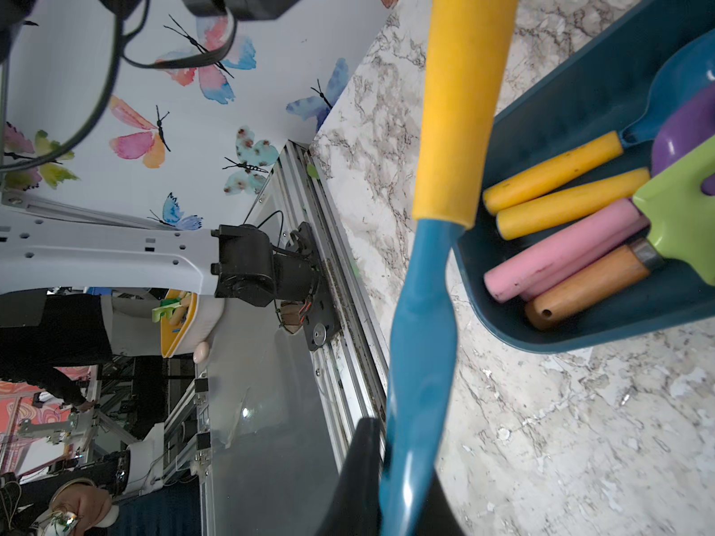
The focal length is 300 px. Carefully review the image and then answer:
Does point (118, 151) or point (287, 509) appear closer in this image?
point (287, 509)

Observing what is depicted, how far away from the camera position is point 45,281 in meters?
0.299

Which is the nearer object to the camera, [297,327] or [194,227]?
[297,327]

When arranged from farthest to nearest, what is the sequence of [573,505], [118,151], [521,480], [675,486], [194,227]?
[194,227] > [118,151] > [521,480] > [573,505] > [675,486]

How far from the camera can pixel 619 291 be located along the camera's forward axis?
188mm

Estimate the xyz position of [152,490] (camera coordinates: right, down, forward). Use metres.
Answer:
(-0.559, 0.570, 0.868)

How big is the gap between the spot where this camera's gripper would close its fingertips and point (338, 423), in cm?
33.4

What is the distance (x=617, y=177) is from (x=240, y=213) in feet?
2.298

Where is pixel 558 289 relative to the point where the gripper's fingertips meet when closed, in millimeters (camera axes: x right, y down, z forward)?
(139, -35, 113)

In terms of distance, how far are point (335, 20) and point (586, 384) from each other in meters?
0.590

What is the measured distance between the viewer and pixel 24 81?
453 mm

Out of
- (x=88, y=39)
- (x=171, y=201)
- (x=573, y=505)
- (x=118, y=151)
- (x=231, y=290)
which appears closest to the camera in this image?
(x=573, y=505)

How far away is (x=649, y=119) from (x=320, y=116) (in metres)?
0.548

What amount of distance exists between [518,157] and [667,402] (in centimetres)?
19.4

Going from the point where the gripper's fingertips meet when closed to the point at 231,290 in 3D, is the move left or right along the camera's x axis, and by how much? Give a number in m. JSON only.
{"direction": "left", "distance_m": 0.161}

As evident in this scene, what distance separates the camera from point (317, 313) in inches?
17.81

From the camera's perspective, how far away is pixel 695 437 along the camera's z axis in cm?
16.7

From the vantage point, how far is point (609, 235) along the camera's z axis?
0.184 metres

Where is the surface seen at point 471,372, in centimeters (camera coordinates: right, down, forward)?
(10.9, 9.3, 27.8)

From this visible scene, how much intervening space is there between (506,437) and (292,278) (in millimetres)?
318

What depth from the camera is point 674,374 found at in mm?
177

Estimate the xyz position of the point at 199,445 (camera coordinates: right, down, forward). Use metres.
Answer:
(-0.351, 0.371, 0.699)

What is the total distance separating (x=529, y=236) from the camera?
0.807 feet

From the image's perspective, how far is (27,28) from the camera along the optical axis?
1.364 ft

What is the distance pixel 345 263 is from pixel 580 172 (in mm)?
301

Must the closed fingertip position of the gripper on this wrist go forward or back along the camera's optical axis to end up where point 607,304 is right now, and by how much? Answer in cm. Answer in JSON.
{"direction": "forward", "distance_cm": 10.6}

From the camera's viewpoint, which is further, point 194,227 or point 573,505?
point 194,227
